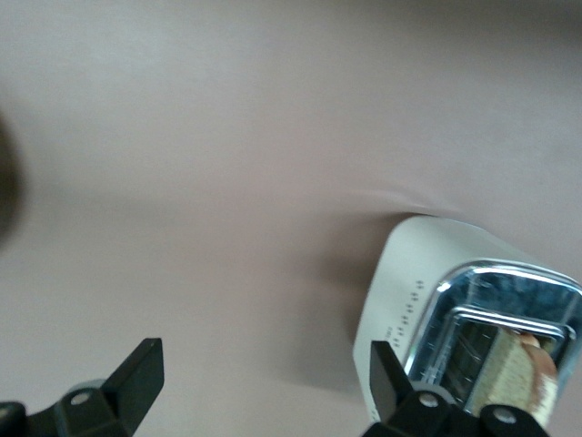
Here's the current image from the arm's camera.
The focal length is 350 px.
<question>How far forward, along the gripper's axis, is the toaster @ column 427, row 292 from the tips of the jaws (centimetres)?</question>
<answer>15.1</answer>
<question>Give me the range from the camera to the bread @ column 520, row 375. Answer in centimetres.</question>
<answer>29.7</answer>
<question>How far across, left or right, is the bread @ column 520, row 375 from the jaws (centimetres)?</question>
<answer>right: 20.6</answer>
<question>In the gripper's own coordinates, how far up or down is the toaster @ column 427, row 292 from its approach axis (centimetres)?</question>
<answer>down: 2.4</answer>
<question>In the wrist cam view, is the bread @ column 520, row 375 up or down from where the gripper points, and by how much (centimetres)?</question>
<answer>down: 8.8</answer>
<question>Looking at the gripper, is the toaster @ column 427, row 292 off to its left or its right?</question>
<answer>right</answer>
